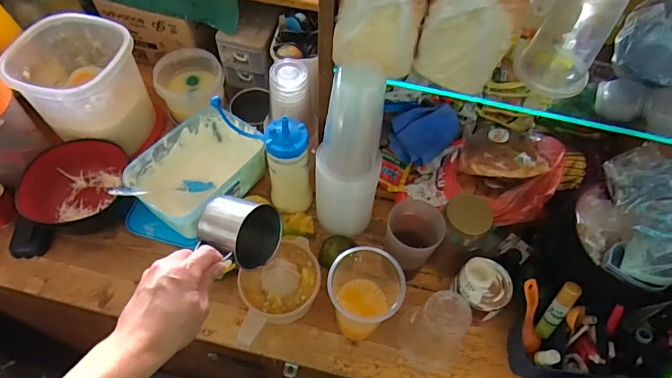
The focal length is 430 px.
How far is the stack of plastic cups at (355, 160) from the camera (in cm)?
58.4
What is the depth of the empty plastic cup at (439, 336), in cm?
55.9
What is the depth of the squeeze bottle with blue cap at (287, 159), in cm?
64.5
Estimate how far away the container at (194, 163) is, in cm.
69.7
